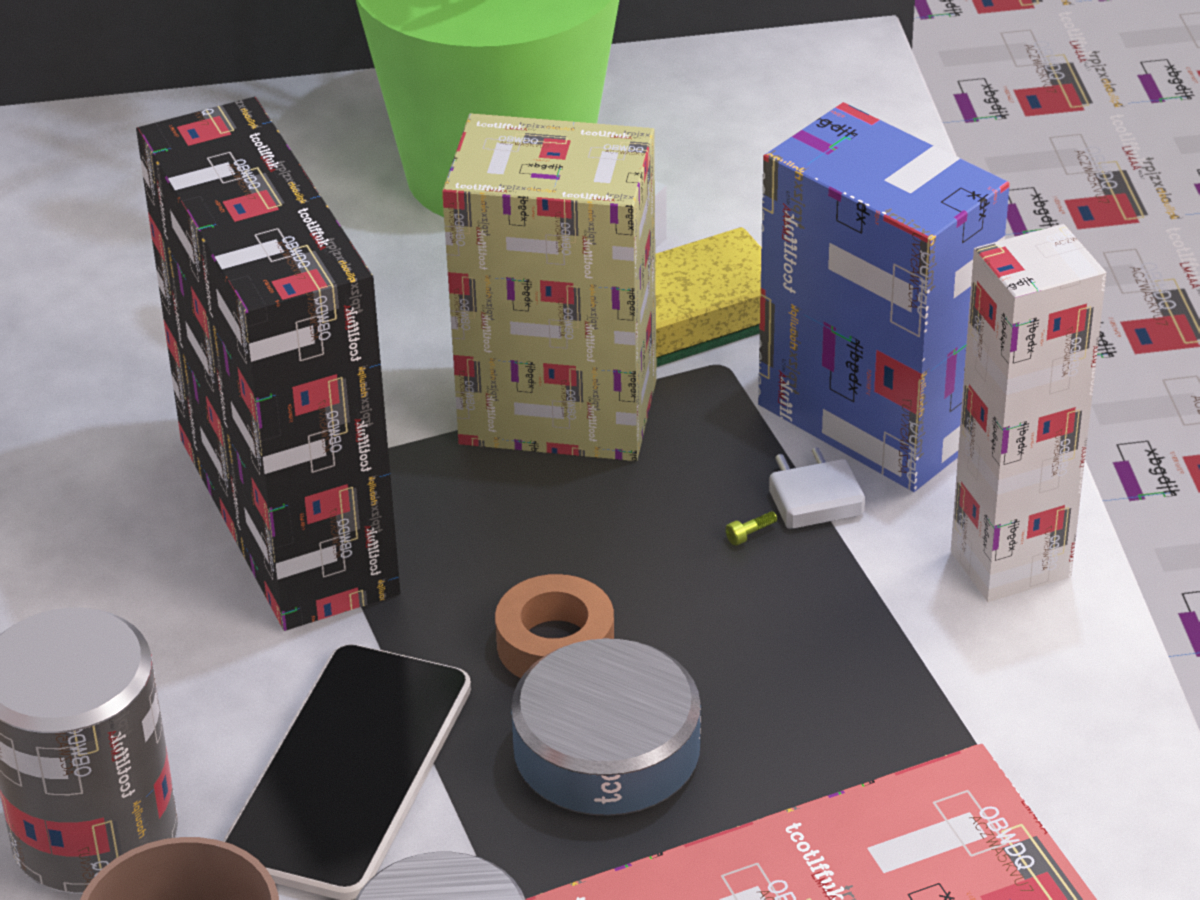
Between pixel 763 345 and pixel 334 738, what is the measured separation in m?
0.318

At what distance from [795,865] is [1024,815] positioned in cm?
10.6

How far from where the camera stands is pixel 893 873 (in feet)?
4.299

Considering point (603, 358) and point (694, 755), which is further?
point (603, 358)

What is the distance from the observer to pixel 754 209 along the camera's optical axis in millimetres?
1697

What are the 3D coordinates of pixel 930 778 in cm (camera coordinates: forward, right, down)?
(135.2, 14.8, 14.7)

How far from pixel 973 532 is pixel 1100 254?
1499 mm

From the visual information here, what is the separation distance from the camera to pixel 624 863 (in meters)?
1.332

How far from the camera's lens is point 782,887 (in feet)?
4.284

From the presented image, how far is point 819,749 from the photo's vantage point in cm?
138.2

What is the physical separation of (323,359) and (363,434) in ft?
0.171

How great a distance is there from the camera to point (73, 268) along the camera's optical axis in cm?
166.8

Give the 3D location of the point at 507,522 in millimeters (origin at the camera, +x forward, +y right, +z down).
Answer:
(1502, -46, 36)

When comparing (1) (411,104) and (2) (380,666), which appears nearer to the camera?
(2) (380,666)

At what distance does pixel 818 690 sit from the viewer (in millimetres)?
1410

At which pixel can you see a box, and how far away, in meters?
[273,359], 1.341 meters

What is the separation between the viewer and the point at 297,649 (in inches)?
56.62

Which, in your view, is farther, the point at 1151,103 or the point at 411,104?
the point at 1151,103

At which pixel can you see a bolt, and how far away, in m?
(751, 526), 1.485 m
